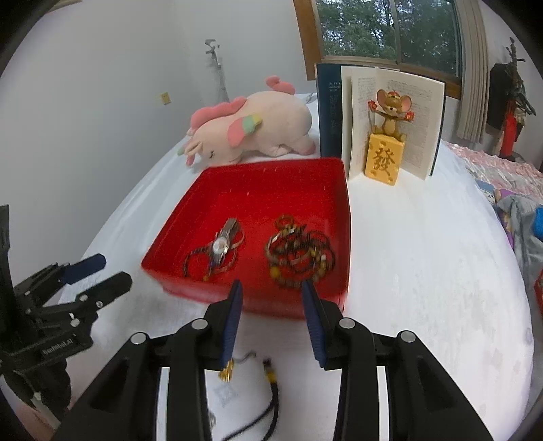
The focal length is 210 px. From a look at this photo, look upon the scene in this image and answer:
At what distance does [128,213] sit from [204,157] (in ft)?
0.859

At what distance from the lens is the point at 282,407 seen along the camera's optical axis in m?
0.154

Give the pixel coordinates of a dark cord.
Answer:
(275, 399)

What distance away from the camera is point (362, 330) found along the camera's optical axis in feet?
0.232

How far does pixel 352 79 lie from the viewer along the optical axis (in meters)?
0.229

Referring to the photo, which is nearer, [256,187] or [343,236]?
[343,236]

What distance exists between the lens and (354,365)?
0.054 metres

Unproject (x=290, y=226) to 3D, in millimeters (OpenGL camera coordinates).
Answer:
(29, 7, -310)

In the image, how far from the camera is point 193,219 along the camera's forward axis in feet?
1.141

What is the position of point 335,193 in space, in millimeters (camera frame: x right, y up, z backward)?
(110, 64, -336)

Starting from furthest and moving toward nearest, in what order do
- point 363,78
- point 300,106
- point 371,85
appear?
1. point 300,106
2. point 371,85
3. point 363,78

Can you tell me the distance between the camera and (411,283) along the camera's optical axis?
21.2 cm

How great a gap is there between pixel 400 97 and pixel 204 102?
1.882m

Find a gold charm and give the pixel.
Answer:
[226, 370]

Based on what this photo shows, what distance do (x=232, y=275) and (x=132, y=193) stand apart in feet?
1.665

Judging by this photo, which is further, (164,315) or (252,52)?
(252,52)

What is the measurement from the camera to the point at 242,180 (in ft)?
1.239

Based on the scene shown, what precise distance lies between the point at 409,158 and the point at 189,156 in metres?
0.493

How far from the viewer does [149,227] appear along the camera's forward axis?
1.314 ft
